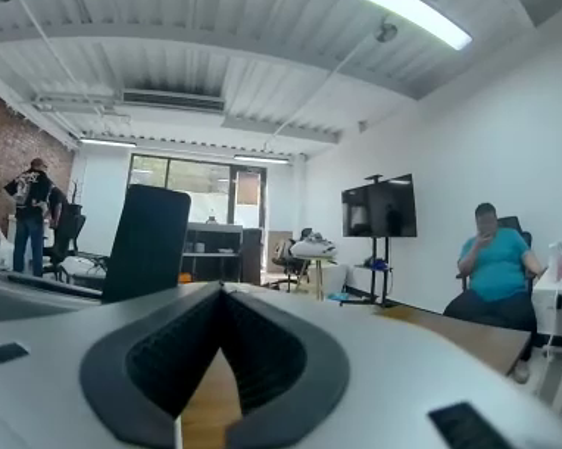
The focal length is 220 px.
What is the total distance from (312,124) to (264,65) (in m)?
1.831

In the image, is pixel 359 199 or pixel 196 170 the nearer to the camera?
pixel 359 199

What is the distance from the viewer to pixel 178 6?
1.209 meters

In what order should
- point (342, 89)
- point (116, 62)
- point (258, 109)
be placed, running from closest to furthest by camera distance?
point (116, 62) < point (342, 89) < point (258, 109)

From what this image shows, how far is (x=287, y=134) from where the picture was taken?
391.8 centimetres

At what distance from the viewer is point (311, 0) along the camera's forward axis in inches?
53.22

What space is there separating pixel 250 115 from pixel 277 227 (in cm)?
261.3

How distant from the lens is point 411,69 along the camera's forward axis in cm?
228.0

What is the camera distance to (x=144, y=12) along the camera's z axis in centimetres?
116.9

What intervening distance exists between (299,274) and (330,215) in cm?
139.1

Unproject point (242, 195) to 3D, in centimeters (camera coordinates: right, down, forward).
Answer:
(-85.2, -64.2, 489.7)

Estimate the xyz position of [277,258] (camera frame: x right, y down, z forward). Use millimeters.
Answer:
(-58, 613, 4151)

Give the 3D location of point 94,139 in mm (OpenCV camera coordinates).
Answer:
(-3782, -1644, 3290)

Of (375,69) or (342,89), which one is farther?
(342,89)

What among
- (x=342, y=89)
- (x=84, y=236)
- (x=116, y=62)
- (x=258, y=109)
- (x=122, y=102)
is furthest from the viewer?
(x=84, y=236)

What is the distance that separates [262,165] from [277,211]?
1.108 meters

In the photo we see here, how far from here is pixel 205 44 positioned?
60.51 inches

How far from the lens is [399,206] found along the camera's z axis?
108.09 inches

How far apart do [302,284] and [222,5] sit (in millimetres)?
4206

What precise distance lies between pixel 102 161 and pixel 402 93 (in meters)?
5.766

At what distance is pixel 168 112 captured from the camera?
2.514 meters

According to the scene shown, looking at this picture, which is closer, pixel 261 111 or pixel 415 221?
pixel 415 221

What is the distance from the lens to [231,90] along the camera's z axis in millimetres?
2662
